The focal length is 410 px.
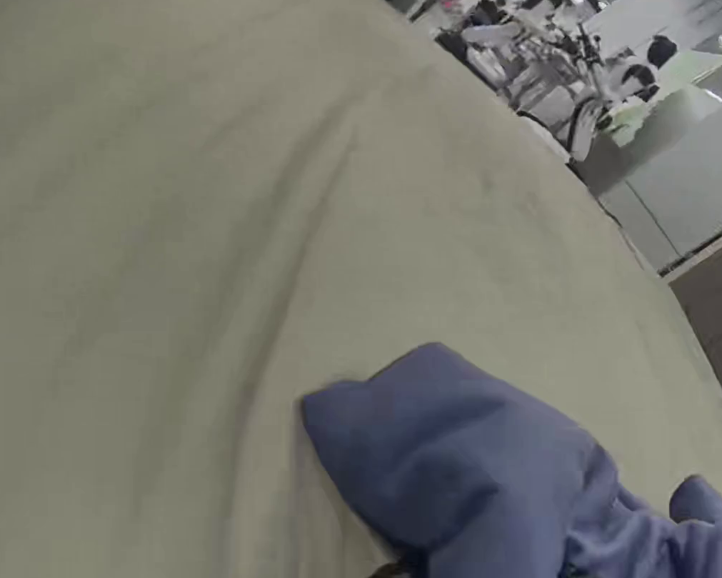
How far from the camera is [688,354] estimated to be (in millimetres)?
640

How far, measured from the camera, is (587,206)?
0.75m

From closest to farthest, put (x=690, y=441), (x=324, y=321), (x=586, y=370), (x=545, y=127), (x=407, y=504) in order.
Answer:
(x=407, y=504), (x=324, y=321), (x=586, y=370), (x=690, y=441), (x=545, y=127)

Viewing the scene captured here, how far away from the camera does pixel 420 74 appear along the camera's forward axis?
1.569 ft

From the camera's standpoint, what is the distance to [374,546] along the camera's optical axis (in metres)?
0.09

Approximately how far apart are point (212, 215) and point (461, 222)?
171 millimetres

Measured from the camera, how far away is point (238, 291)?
4.95 inches

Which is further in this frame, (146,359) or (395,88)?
(395,88)

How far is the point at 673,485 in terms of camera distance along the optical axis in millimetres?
229

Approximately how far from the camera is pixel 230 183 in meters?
0.15

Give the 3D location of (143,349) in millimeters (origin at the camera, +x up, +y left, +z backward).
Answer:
(-12, 56, -97)

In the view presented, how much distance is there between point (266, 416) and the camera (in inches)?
4.10

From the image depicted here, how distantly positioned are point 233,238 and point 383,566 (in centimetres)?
11.0

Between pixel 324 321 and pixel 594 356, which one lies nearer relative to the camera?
pixel 324 321

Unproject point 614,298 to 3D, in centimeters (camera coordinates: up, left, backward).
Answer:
(-0.1, -30.7, -43.3)

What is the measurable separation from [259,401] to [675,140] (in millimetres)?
3489

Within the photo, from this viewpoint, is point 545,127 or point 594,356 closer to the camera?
point 594,356

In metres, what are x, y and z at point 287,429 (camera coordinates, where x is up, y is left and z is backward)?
(-0.036, 0.021, -0.105)

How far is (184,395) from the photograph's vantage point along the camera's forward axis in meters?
0.10

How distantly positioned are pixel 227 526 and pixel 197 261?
76mm

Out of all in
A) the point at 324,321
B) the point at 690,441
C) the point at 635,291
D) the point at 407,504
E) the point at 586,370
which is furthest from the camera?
the point at 635,291

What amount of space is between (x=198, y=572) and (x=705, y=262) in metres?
1.51

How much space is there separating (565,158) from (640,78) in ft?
2.70
